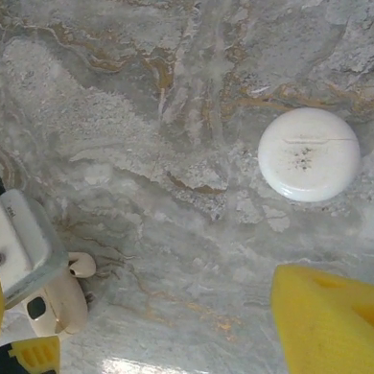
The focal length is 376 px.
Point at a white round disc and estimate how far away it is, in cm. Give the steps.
Pixel: (309, 155)
Edges: (309, 108), (309, 202)
Size in the image = 202 - 108 = 94 px
Physical size ≈ 4.8 cm
Depth = focal length * physical size / size in the image = 376 * 4.8 / 94 = 19.2 cm
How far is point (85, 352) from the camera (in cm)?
26.3
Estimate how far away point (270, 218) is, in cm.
21.4
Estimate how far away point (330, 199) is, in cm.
20.1
